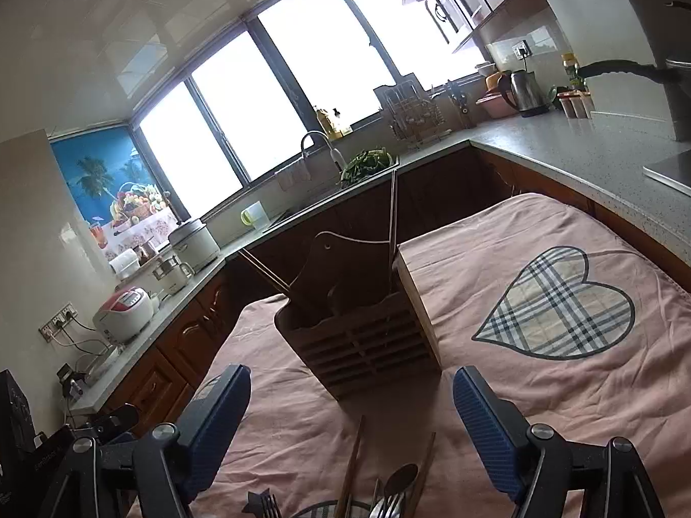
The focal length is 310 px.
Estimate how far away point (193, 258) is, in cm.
174.3
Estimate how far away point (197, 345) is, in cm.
132.8
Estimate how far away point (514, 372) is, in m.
0.281
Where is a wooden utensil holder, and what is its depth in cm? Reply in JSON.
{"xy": [374, 338], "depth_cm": 33.0}
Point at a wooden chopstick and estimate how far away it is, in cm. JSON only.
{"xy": [408, 512], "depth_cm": 21.0}
